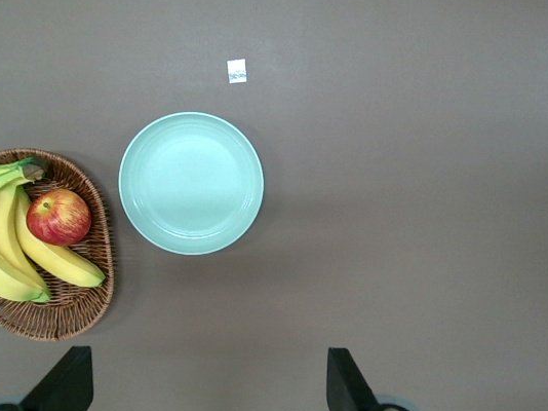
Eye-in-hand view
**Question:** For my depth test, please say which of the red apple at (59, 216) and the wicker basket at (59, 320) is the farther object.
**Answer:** Probably the wicker basket.

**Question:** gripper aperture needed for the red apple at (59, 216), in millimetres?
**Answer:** 79 millimetres or so.

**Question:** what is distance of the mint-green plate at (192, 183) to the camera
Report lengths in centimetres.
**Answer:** The depth is 56.6 centimetres.

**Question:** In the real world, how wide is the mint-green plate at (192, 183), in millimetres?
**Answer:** Approximately 200 millimetres.

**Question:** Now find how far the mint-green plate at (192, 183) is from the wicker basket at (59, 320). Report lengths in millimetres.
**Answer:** That's roughly 288 millimetres.

